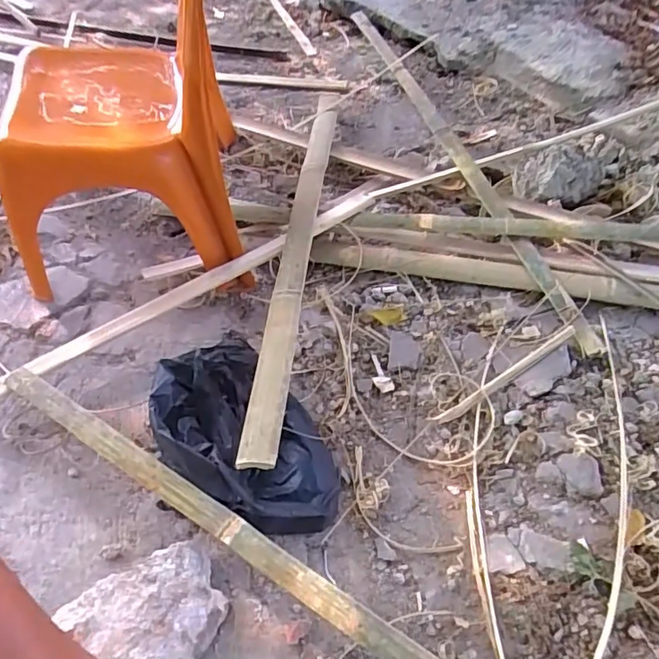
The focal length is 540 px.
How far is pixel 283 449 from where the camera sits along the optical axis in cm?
58.9

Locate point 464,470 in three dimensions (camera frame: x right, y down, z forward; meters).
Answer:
(0.146, 0.153, 0.591)

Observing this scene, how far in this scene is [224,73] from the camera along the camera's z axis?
3.939 ft

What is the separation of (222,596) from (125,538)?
4.83 inches

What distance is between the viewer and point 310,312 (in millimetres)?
746

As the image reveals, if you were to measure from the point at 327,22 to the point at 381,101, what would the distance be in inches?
15.62

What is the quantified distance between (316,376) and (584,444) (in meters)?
0.309

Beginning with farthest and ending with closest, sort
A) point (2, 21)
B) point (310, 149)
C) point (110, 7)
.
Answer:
point (110, 7) → point (2, 21) → point (310, 149)

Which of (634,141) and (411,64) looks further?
(411,64)

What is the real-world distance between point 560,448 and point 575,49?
78.3 cm

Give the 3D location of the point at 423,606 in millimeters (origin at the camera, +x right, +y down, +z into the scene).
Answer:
(88, 260, 511)

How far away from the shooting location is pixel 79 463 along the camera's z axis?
1.977ft

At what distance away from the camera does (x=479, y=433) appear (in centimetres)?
61.0

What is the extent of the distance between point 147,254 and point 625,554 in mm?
719

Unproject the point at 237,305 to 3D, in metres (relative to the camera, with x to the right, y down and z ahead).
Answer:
(-0.130, -0.034, 0.769)

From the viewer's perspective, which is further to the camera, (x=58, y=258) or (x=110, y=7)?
(x=110, y=7)

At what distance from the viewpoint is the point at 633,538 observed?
0.527 metres

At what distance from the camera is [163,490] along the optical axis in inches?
20.61

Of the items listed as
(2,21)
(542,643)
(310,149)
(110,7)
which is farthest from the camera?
(110,7)

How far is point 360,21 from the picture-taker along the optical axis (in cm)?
115.7

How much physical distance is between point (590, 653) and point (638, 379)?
0.308 m

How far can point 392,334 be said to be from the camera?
70.2 cm

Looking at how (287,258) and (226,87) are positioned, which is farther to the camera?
(226,87)
